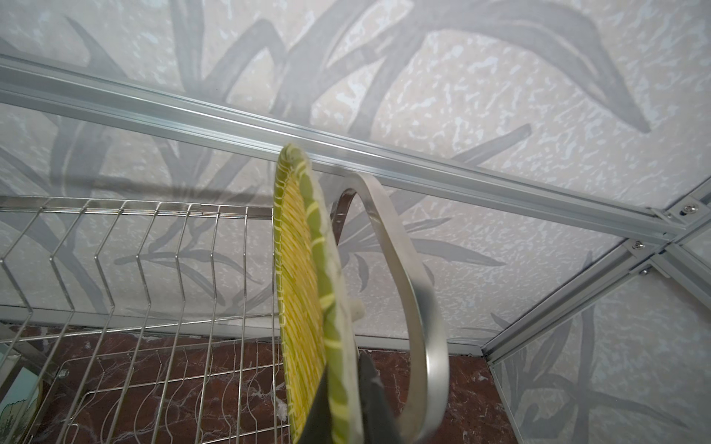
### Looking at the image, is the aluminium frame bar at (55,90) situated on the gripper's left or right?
left

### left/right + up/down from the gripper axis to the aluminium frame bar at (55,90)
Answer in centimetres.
23.1 centimetres left; 8.8 centimetres up

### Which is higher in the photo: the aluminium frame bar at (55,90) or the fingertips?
the aluminium frame bar at (55,90)

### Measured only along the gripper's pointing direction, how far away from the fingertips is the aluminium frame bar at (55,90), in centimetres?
16.7 centimetres

